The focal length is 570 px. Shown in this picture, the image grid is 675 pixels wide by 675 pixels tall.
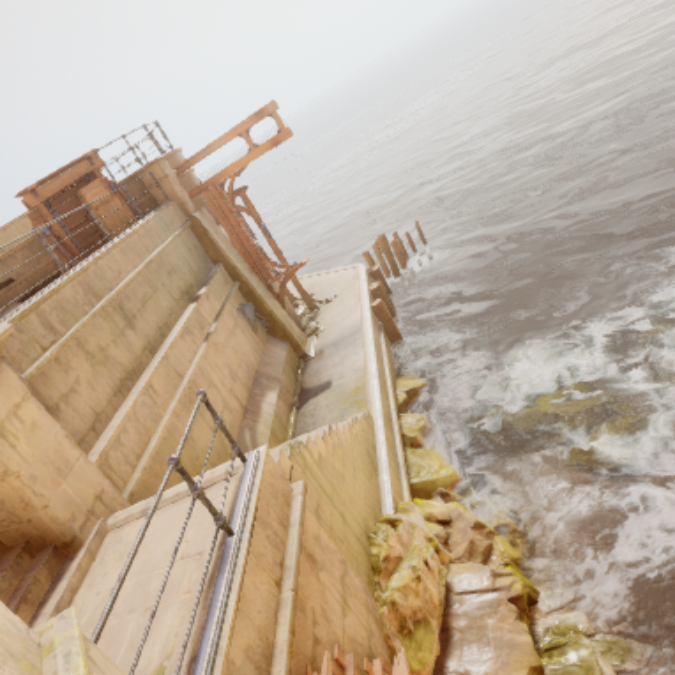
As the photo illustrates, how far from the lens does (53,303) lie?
342 inches

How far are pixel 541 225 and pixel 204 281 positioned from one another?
14.7 m

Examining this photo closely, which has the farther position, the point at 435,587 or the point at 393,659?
the point at 435,587

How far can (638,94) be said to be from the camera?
104 ft

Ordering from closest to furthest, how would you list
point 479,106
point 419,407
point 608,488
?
point 608,488 → point 419,407 → point 479,106

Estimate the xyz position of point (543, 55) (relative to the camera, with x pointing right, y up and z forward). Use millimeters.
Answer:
(20137, 27736, 60490)

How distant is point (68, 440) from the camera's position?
661 centimetres

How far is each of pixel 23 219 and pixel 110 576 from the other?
674 inches

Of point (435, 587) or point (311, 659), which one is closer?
point (311, 659)

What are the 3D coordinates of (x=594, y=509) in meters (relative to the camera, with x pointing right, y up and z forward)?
(4.31, -2.95, 9.75)

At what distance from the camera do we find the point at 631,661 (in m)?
7.28

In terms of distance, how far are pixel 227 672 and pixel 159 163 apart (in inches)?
555

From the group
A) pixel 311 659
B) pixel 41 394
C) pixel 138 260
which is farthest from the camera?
pixel 138 260

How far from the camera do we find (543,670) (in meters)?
6.97

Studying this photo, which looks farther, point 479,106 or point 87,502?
point 479,106

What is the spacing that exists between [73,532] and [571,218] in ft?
70.2

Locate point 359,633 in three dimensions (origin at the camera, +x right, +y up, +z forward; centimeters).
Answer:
(24, -340, 626)

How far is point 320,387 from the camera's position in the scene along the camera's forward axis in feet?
49.6

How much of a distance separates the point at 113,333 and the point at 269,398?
16.1ft

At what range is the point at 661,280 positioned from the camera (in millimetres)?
16071

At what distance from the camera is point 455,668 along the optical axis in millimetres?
7020

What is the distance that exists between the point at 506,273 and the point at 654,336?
841 centimetres

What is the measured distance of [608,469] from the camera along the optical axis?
1025 centimetres
